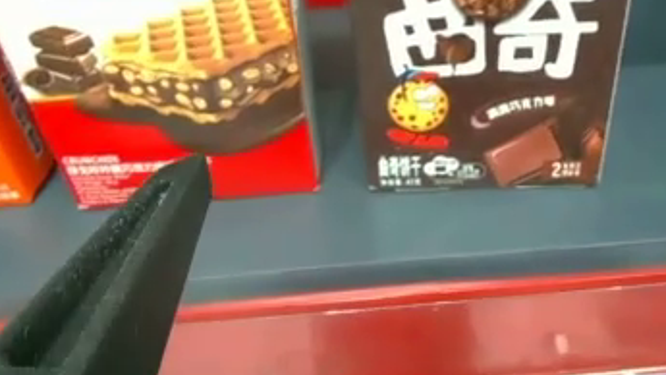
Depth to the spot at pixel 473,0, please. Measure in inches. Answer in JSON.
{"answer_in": 7.6}

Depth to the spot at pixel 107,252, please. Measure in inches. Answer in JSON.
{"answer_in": 4.0}

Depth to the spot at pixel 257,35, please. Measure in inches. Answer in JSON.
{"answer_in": 7.8}

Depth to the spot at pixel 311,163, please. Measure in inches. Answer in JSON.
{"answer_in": 9.0}

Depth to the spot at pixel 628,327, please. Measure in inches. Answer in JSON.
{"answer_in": 7.7}

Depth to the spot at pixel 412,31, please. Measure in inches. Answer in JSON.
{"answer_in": 8.0}

